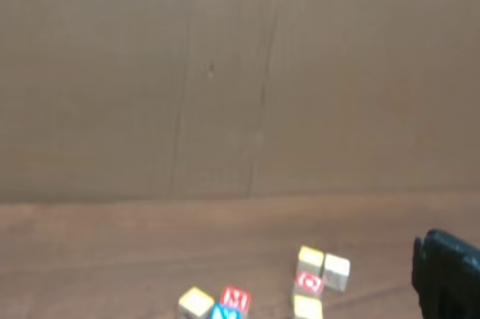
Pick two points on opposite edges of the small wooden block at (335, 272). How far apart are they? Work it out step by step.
Physical size ≈ 4.0 cm
Edge pixels: (334, 288), (338, 256)
Size in the image = √((338 − 334)² + (288 − 256)²) = 32 px
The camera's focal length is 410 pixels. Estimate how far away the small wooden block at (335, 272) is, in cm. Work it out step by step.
Distance from the camera = focal length × physical size / size in the image = 410 × 4.0 / 32 = 51.2 cm
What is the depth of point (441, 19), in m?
0.761
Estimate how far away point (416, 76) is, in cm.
78.3
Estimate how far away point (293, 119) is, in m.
0.745
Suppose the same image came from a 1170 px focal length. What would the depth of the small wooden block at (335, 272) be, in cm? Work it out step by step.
Distance from the camera = focal length × physical size / size in the image = 1170 × 4.0 / 32 = 146.2 cm
